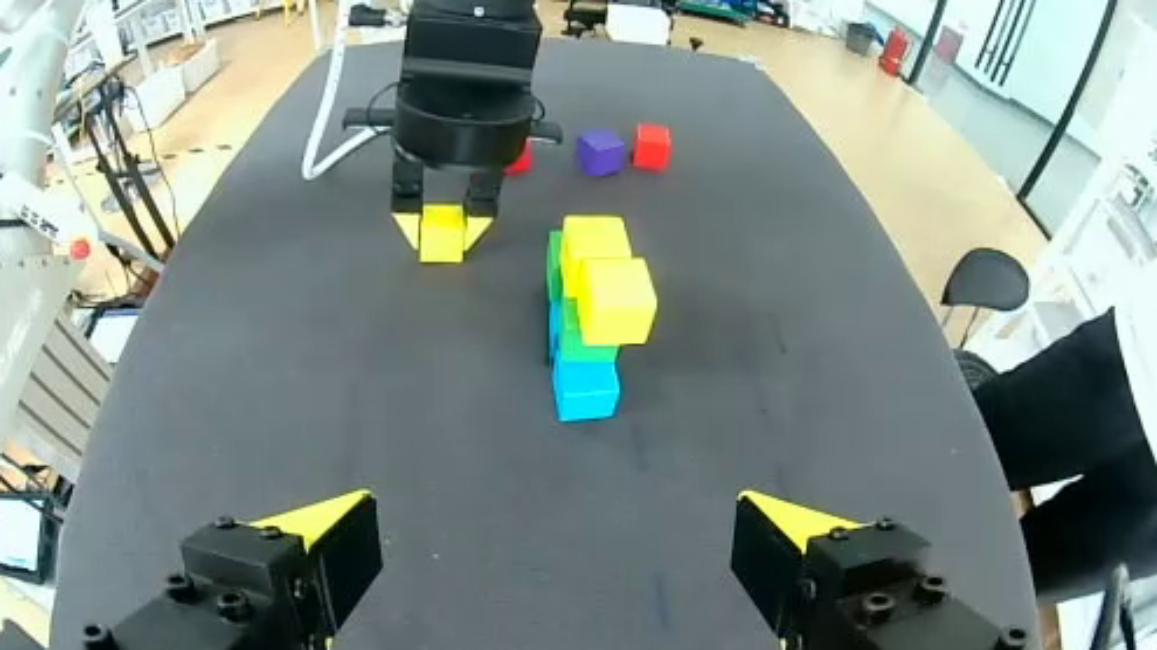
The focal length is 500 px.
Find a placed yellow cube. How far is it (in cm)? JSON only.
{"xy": [442, 232], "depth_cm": 33.0}
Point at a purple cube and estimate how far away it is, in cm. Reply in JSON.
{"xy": [601, 150], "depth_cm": 40.1}
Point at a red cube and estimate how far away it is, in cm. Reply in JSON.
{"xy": [655, 143], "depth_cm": 41.7}
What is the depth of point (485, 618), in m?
0.203
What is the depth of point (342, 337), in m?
0.295
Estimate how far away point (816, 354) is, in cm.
31.7
